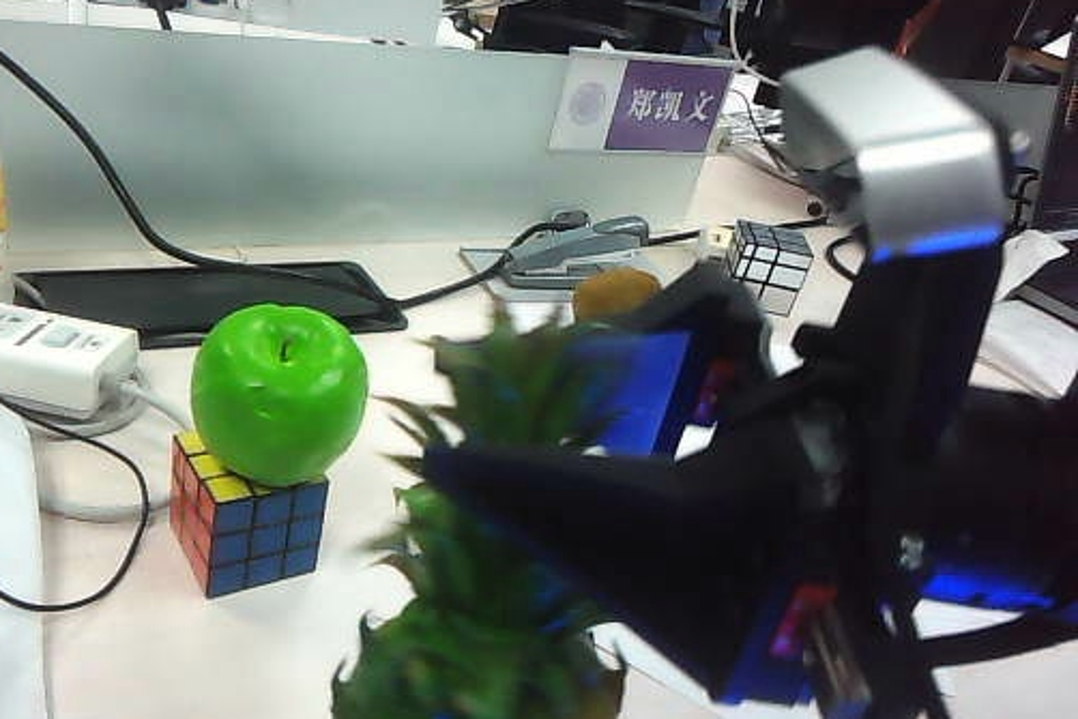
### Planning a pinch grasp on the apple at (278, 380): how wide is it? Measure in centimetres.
7.5 cm

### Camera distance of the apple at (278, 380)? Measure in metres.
0.407 m

